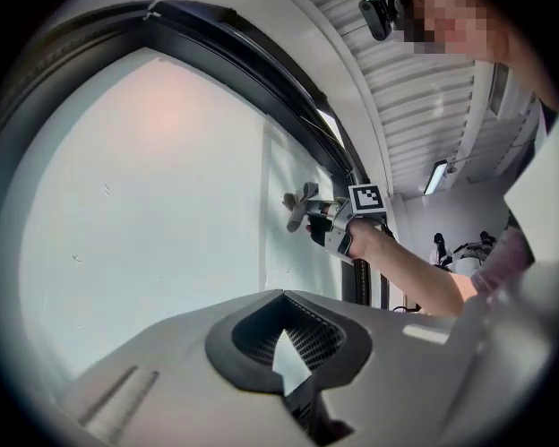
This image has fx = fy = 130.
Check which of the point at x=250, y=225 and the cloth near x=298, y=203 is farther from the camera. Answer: the cloth near x=298, y=203
